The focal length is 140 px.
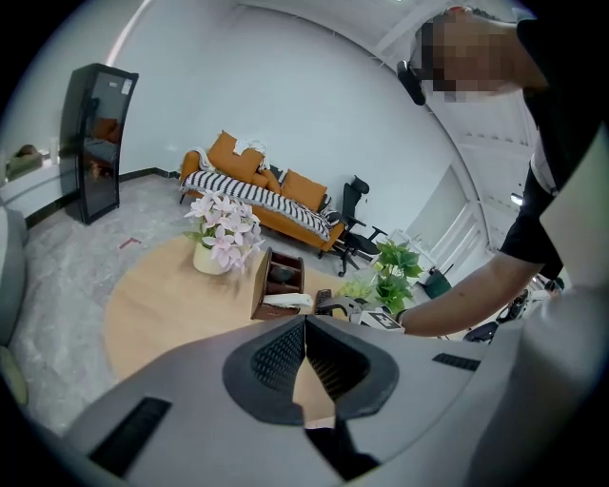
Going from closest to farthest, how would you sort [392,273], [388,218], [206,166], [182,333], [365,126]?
[182,333] → [392,273] → [206,166] → [365,126] → [388,218]

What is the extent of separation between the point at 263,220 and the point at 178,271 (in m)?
1.084

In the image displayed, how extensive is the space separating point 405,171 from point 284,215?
6.424 ft

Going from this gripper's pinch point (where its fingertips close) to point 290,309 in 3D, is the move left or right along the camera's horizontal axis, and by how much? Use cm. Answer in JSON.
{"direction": "left", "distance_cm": 3.6}

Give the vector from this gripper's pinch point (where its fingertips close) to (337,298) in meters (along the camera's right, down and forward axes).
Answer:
(0.074, 0.073, 0.215)

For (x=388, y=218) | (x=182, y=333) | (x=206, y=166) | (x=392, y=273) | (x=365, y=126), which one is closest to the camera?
(x=182, y=333)

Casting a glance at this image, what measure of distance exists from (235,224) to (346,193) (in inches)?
65.80

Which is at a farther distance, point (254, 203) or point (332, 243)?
point (332, 243)

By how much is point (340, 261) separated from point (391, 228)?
3.893 ft

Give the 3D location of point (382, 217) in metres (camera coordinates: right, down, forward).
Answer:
(1.276, -0.445, 2.120)

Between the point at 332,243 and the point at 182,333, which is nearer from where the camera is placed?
the point at 182,333

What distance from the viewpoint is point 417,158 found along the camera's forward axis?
1.642 metres

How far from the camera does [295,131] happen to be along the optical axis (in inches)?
57.10

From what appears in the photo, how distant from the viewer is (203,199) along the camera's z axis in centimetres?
28.5

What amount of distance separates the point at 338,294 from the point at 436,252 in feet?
12.504

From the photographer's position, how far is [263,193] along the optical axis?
1404 mm

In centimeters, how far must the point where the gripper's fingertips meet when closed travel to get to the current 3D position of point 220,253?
25.7

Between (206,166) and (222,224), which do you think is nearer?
(222,224)

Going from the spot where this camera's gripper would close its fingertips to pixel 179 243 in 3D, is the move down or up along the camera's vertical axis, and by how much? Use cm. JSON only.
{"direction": "up", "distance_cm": 5.9}

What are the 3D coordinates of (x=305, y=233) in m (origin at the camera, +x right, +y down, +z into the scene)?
(0.034, -0.116, 1.444)

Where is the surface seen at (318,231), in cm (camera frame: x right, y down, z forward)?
(15.8, -13.4, 143.2)

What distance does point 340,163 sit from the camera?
168.0 cm

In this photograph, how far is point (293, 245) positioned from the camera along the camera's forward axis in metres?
1.662

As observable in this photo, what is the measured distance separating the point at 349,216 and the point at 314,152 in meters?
0.913

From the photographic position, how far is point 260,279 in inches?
13.68

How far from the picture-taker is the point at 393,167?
1.723 meters

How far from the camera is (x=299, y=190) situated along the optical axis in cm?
164.1
